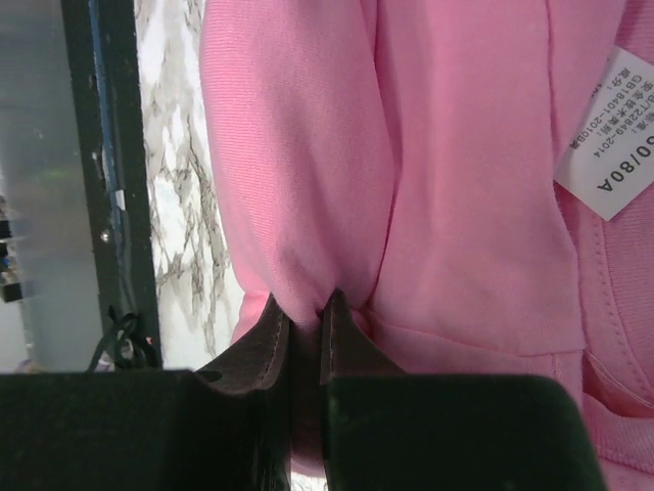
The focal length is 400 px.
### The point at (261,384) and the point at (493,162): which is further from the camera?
The point at (493,162)

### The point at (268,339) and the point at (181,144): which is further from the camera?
The point at (181,144)

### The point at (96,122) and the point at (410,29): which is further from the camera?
The point at (96,122)

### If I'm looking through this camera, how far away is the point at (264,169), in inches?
About 4.4 inches

